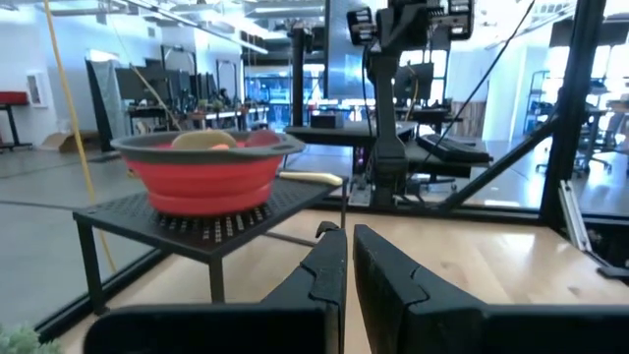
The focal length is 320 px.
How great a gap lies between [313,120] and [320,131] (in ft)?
0.217

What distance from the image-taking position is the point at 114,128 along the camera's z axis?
513.0cm

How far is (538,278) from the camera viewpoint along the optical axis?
0.491 m

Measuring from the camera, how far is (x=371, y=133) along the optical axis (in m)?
1.252

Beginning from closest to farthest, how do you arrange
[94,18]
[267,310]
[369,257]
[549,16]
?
[267,310], [369,257], [549,16], [94,18]

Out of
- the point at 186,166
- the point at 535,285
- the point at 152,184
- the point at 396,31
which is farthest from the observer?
the point at 535,285

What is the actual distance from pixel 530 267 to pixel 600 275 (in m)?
0.098

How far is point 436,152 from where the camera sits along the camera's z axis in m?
1.148

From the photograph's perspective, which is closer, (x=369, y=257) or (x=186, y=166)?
(x=369, y=257)

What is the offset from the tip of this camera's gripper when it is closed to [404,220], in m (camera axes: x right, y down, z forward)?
(0.189, 0.072, 0.614)

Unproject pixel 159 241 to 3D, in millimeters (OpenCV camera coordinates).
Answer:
(-147, 57, 296)

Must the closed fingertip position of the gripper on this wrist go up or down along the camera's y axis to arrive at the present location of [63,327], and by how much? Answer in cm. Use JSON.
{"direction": "down", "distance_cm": 15.1}

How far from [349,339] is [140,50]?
577.4cm

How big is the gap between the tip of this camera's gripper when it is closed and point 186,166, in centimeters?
22.3

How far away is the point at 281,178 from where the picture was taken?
0.516 metres

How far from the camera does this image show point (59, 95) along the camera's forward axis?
5198mm

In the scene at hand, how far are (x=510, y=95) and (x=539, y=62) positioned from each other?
1.571ft

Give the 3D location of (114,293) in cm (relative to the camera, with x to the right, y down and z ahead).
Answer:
(-27.8, 15.5, 43.3)

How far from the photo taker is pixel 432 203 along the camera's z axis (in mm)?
777

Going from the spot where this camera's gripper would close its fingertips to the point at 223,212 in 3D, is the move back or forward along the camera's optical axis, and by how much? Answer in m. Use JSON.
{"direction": "forward", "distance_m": 0.225}

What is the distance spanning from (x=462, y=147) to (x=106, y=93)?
220.57 inches

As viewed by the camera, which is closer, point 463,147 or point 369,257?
point 369,257

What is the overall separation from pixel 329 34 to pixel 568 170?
83.7 centimetres

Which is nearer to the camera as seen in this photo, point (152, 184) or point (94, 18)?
point (152, 184)

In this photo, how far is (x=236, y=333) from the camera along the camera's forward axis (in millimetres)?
36

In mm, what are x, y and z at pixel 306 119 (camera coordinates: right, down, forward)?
(-49, -274, 1431)

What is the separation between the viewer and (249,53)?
474.9 cm
